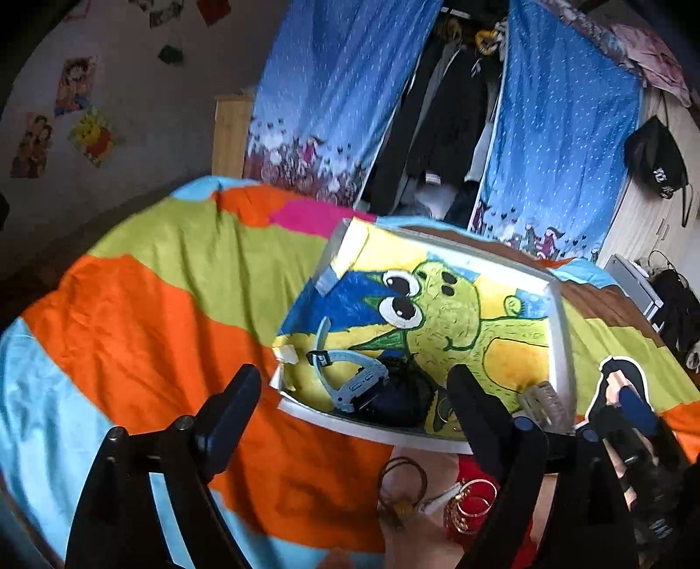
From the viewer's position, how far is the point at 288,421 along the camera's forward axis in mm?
229

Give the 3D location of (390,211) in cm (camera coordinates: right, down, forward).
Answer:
(16.0, -34.9, 107.8)

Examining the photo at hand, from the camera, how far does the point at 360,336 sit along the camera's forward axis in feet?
0.981

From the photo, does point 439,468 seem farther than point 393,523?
Yes

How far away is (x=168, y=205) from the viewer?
39.7cm

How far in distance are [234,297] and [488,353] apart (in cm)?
32.5

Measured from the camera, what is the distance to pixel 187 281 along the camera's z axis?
12.03 inches

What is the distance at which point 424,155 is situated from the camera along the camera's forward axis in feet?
2.957

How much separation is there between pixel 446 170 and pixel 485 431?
3.691 ft

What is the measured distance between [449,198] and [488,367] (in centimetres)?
105.0

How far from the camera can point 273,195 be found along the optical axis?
540 mm

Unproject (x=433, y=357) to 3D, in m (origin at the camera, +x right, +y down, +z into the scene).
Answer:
(0.093, 0.071, 0.290)

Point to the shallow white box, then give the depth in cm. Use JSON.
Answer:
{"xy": [558, 333], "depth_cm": 30.0}

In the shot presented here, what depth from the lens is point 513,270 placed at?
35.0 centimetres

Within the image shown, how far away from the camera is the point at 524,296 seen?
34.7 centimetres

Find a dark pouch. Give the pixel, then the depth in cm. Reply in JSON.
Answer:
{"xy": [405, 396], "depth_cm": 25.8}

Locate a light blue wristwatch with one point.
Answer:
(350, 377)

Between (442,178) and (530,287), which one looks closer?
(530,287)

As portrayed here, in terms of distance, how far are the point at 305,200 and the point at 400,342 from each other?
0.393 meters

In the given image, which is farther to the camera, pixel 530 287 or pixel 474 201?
pixel 474 201
